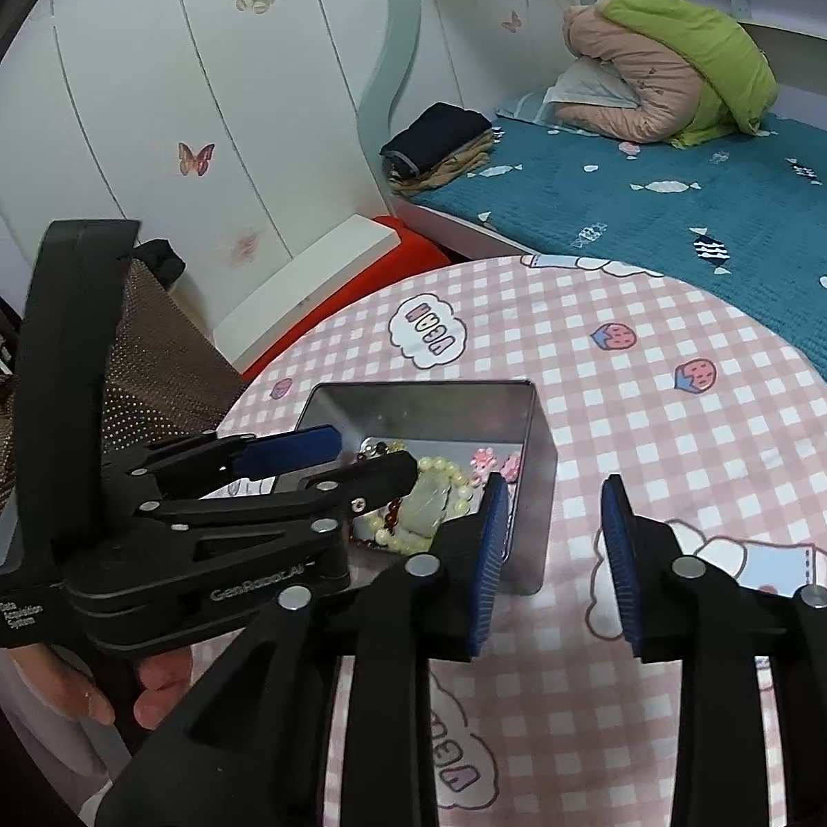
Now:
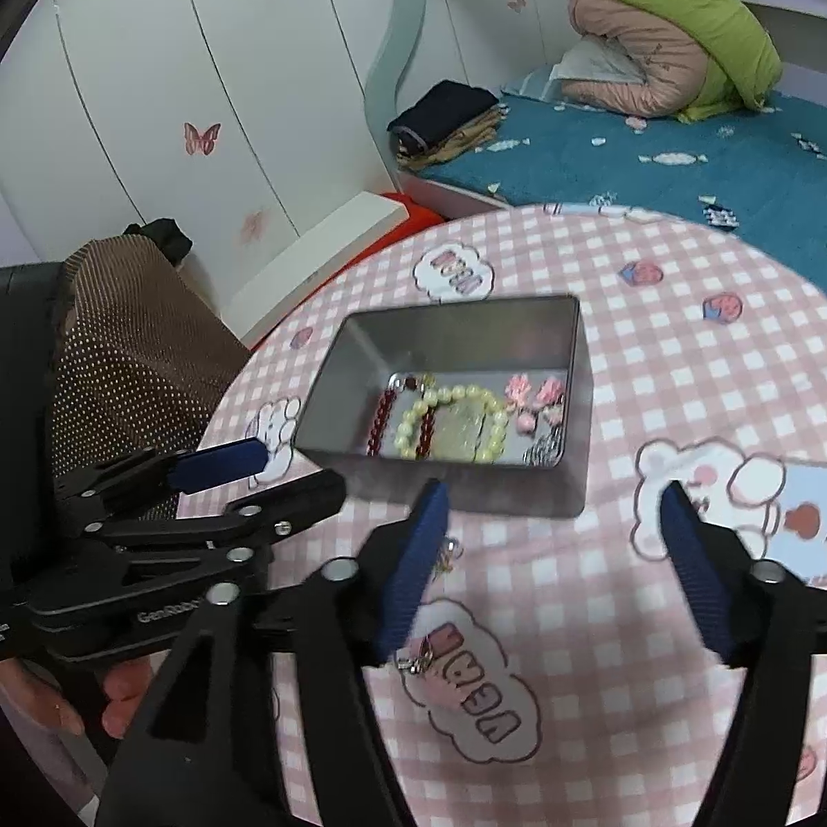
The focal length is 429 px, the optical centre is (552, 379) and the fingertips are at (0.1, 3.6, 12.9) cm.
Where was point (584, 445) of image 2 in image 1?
[543, 523]
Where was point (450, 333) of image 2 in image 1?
[417, 403]
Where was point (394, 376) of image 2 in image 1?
[366, 440]
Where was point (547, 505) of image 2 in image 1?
[504, 586]
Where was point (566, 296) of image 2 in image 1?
[521, 381]
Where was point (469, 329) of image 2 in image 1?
[435, 400]
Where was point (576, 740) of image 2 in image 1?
[530, 795]
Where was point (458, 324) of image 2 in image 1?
[424, 395]
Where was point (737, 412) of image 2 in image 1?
[701, 491]
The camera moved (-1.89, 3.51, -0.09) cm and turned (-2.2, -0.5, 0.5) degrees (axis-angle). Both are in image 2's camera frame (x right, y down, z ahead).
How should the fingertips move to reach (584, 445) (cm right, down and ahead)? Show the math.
Same point in image 1: (543, 523)
Lens distortion: too large to triangulate
Depth by eye ≈ 21.1 cm
Right of the camera = (x - centre x) * depth / focal length = (584 - 552) * 21.1 / 429 = 1.6 cm
Down from the camera = (y - centre y) * depth / focal length = (445 - 379) * 21.1 / 429 = 3.2 cm
Offset = (right, down, depth) - fingertips = (1.6, 3.2, 21.1) - (0.1, 3.6, 12.9) = (1.5, -0.4, 8.2) cm
Is that point where the fingertips would close? no
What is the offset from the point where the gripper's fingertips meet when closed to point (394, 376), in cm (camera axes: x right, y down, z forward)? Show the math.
Same point in image 1: (366, 440)
Lens distortion: too large to triangulate
Depth by eye ≈ 28.0 cm
Right of the camera ≈ -10.8 cm
Down from the camera ≈ -0.2 cm
Offset = (right, down, depth) - fingertips = (-10.8, -0.2, 28.0) - (0.1, 3.6, 12.9) = (-10.9, -3.8, 15.1) cm
Is that point where the fingertips would close? no
